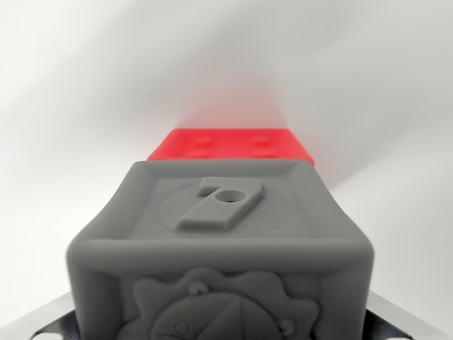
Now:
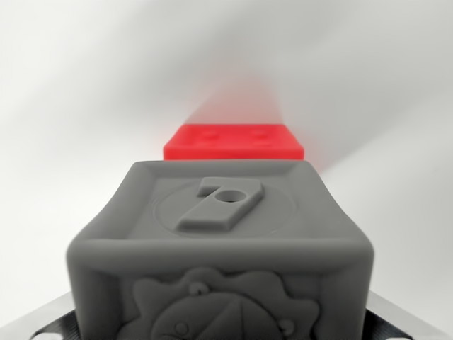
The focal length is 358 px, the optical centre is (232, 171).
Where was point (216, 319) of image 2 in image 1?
moved
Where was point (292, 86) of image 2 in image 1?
[298, 88]
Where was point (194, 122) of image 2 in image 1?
[187, 127]
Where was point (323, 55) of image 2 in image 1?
[334, 54]
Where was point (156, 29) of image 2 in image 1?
[145, 21]
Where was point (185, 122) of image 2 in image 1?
[177, 127]
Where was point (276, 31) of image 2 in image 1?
[281, 25]
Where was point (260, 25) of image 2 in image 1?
[263, 18]
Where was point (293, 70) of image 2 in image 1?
[300, 70]
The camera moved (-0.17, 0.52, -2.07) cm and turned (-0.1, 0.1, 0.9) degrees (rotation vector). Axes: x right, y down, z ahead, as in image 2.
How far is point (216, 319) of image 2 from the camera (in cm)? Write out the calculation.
Same point in image 1: it moved, so can't triangulate
Depth ≈ 7.3 cm
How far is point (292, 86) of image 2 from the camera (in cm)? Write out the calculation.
Same point in image 1: (298, 88)
Lens distortion: small
With the camera's turn undone = (298, 88) rotated by (0.1, -0.1, -0.9) degrees = (296, 86)
Parallax in x = 296 − 292 = 4 px, too small to triangulate
Depth ≈ 18.1 cm
